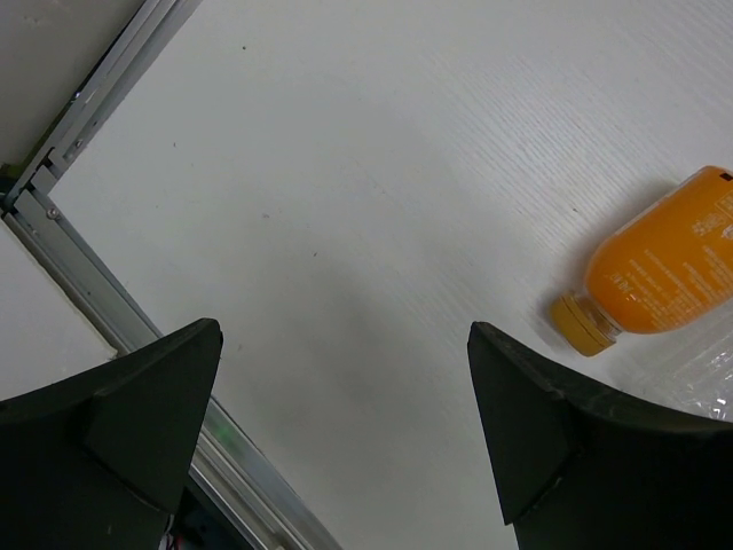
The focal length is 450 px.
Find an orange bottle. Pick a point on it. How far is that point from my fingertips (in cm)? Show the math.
Where the fingertips would meet: at (341, 330), depth ≈ 14.9 cm
Orange bottle: at (660, 272), depth ≈ 23.1 cm
Ahead = object depth − fingertip depth = 23.1 − 14.9 = 8.2 cm
Right of the fingertips ≈ 16.2 cm
Down from the fingertips ≈ -2.1 cm
Distance = √(ahead² + right² + down²) = √(8.2² + 16.2² + (-2.1)²) = 18.3 cm
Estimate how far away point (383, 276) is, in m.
0.326
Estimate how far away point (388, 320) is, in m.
0.328
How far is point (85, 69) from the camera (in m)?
0.414
